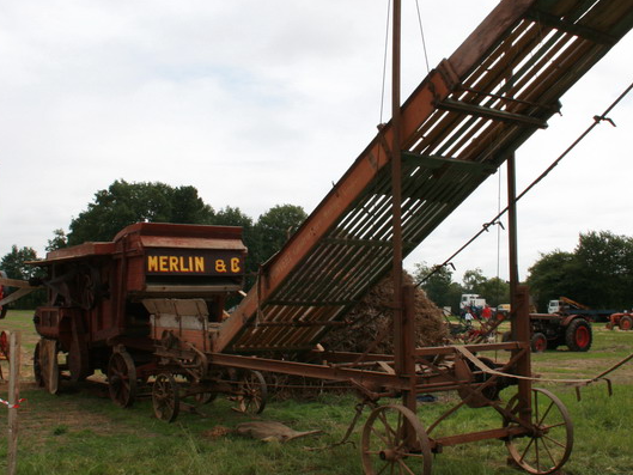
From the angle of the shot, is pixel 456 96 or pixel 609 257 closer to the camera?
pixel 456 96

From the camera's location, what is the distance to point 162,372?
31.1 ft

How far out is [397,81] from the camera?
5.70m

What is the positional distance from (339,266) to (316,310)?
42.7 inches

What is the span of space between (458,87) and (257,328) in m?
3.90

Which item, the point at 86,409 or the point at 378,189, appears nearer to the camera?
the point at 378,189

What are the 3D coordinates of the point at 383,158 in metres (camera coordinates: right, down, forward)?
(0.56, -0.67, 5.87)

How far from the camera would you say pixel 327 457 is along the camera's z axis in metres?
6.88

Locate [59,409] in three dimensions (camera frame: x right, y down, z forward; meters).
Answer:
(-3.69, 2.47, 10.01)

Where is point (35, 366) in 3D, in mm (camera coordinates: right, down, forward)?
(-5104, 2343, 12633)

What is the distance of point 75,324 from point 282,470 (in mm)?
6279

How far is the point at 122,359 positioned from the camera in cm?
1053

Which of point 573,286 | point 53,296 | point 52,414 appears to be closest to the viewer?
point 52,414

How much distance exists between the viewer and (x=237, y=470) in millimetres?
6200

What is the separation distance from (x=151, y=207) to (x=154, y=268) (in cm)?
4811

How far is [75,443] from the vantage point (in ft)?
24.6

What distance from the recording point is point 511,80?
5647mm

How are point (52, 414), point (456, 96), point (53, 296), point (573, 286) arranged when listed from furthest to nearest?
point (573, 286)
point (53, 296)
point (52, 414)
point (456, 96)

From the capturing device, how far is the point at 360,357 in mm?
6960

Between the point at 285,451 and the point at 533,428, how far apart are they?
241 cm

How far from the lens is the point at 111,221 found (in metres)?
55.0

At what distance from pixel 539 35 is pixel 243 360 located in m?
4.68

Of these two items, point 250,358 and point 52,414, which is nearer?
point 250,358
